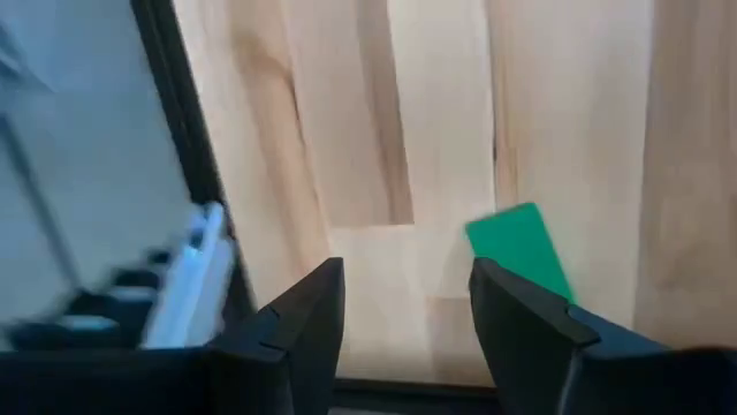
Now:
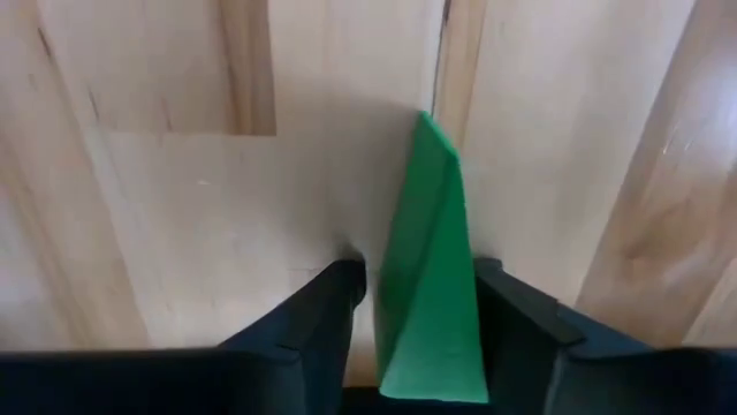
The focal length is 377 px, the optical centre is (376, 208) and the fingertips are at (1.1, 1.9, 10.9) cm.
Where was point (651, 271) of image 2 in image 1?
[684, 298]
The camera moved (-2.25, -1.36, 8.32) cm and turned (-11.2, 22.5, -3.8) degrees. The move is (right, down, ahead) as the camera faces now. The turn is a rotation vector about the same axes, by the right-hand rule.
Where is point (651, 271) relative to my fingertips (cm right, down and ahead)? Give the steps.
Same point in image 1: (684, 298)
Lens distortion: small
Corrected for the turn = (684, 298) rotated by (11.2, -22.5, 3.8) degrees = (482, 224)
Shift in x = 482 − 651 = -169 px
Pixels from centre = 482 − 376 = 106 px
Depth = (focal length × move right − pixels from centre × move ahead) / shift = (377 × (-2.25) − 106 × 8.32) / (-169) = (-848.25 − 881.92) / (-169) = -1730.17 / (-169) = 10.2 cm
Right of the camera = (x − centre x) × depth / focal length = (651 − 376) × 10.2 / 377 = 7.4 cm
Down from the camera = (y − centre y) × depth / focal length = (271 − 208) × 10.2 / 377 = 1.7 cm
From the fingertips = (right, down, depth) − fingertips = (7.4, 1.7, 10.2) − (1.1, 1.9, 10.9) = (6.3, -0.2, -0.7) cm
Between the fingers? no
